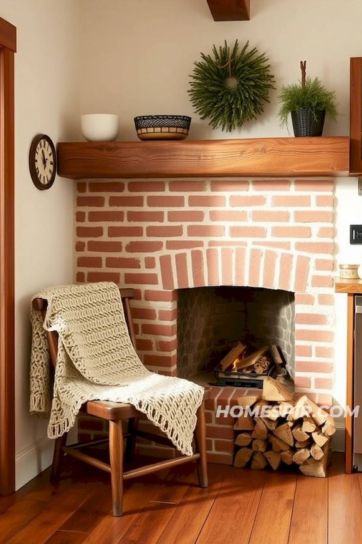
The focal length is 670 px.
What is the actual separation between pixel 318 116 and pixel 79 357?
1526mm

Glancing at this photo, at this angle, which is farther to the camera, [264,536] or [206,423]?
[206,423]

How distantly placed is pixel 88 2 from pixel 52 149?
2.88 ft

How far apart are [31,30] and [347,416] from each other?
2206 millimetres

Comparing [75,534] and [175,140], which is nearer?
[75,534]

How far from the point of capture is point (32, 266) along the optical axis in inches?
117

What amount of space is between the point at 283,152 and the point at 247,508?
1530 mm

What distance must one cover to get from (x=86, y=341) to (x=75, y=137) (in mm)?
1103

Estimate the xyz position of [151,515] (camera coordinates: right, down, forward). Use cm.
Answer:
(-11, 95, 261)

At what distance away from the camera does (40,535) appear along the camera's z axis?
7.98 ft

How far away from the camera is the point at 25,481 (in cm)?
292

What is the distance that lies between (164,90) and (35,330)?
139 centimetres

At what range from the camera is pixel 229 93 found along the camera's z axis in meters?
3.21

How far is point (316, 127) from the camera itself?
3081mm

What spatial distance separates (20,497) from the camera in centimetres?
276

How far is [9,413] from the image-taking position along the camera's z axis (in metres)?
2.75

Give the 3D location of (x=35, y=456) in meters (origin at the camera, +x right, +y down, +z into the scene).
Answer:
(-0.66, 0.83, 3.03)

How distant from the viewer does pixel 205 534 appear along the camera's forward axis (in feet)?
8.07

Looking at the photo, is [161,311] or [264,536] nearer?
[264,536]

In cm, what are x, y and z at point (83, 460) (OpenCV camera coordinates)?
(-41, 79, 281)

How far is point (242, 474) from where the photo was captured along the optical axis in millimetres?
3076
